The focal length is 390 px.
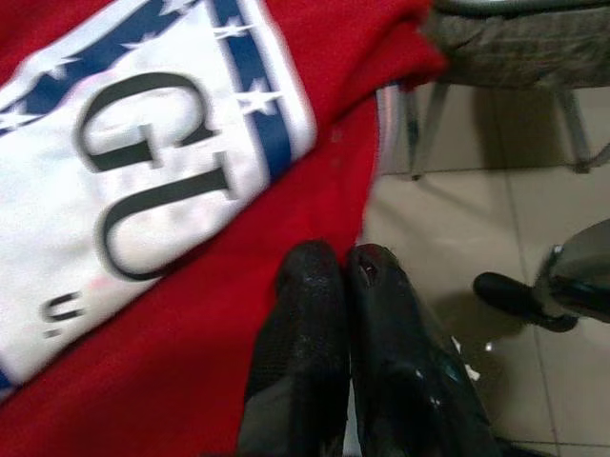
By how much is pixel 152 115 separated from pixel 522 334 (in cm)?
80.0

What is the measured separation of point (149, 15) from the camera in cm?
12.7

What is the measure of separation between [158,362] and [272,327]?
47mm

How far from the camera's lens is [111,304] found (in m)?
0.104

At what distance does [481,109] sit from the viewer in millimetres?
900

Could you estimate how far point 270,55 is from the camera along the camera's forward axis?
120 mm

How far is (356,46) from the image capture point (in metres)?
0.123

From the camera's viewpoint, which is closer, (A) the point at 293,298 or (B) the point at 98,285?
(A) the point at 293,298

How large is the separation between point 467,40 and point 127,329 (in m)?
0.562

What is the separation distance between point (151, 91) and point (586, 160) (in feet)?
3.177

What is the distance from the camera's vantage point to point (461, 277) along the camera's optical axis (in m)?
0.781

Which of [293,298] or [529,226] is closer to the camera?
[293,298]

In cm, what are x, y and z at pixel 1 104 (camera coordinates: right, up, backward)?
(-10.0, 4.2, -12.6)

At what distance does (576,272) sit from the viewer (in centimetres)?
44.7

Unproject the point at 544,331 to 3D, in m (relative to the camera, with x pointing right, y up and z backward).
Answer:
(0.453, -0.190, -0.727)

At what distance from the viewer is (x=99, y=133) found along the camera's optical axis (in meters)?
0.115

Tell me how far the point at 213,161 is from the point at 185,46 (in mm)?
41

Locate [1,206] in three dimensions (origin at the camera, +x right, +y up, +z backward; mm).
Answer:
(-87, 7, -109)

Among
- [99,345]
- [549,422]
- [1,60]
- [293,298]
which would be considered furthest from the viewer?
[549,422]

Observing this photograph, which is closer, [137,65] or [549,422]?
[137,65]

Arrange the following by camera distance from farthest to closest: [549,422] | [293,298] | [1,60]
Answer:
[549,422]
[1,60]
[293,298]

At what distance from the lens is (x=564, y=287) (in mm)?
470

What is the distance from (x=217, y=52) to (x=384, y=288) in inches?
3.64
